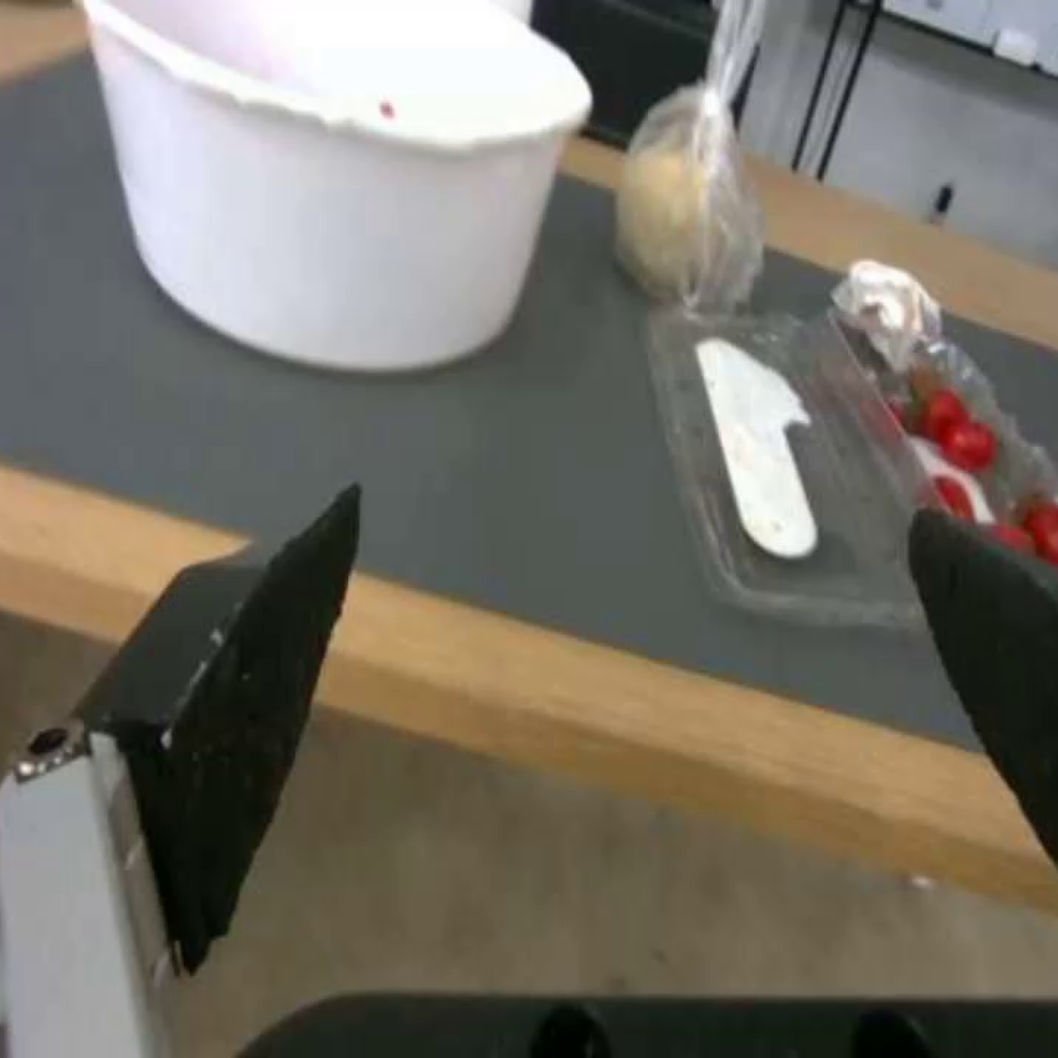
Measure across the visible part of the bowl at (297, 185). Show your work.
Actual span ~ 17.2 cm
Endpoints: (121, 185), (553, 185)
Apparent span = 553 - 121 = 432 px
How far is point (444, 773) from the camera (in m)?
1.106
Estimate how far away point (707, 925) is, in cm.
104.1
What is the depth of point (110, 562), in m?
0.216
